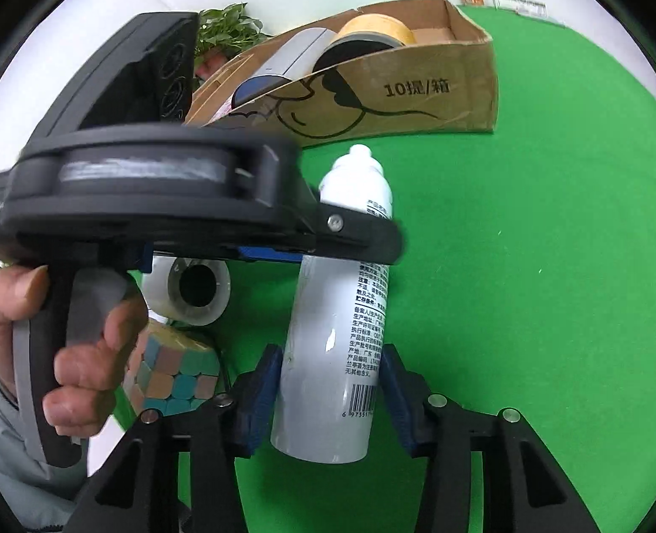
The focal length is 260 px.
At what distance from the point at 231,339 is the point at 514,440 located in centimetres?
19.4

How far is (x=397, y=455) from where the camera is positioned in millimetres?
113

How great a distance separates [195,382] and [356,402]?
0.13 meters

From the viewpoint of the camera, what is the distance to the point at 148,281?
0.16 meters

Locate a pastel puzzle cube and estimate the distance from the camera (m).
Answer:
[173, 378], 0.145 m

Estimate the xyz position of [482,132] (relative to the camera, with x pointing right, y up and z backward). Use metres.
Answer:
(0.121, 0.106, -0.158)

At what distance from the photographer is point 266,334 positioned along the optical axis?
0.18m

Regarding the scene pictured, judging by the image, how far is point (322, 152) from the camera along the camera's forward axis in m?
0.22

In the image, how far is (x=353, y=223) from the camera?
0.294 ft

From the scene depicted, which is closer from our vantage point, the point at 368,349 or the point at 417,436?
the point at 417,436

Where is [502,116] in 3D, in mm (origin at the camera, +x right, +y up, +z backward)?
(147, 129, -155)

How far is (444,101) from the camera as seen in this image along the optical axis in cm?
14.5

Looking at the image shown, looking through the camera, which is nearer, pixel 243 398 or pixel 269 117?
pixel 243 398

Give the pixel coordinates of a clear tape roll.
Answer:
[194, 293]

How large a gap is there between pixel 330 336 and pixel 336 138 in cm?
18.0

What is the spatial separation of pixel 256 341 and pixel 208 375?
0.05 metres

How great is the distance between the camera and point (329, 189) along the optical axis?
0.13 meters

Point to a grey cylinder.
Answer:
(287, 61)

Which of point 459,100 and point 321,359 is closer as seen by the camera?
point 321,359

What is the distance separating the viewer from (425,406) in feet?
0.24

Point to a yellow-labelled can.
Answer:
(372, 36)

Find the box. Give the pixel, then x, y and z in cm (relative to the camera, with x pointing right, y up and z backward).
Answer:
[414, 95], at (6.1, 12.2, -14.8)
